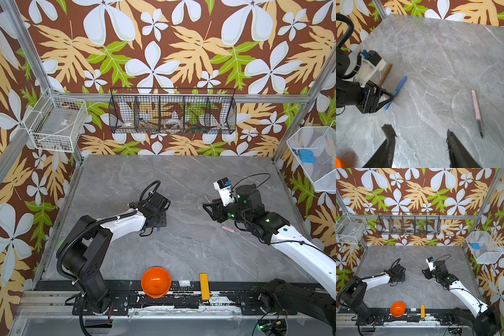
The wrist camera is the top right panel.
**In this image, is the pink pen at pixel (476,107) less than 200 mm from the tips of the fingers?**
No.

